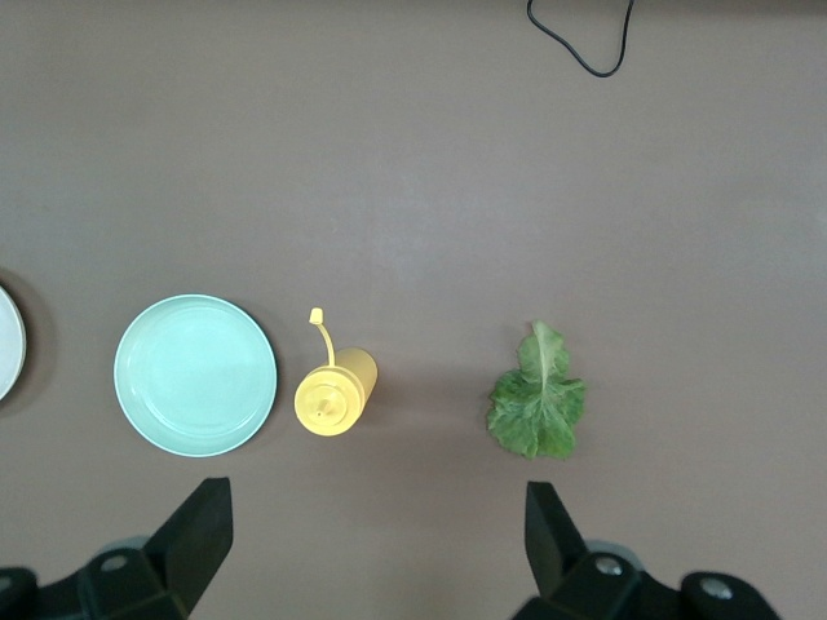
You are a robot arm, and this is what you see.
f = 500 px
how far is the hand from the yellow squeeze bottle at the finger tips 29.2 cm.
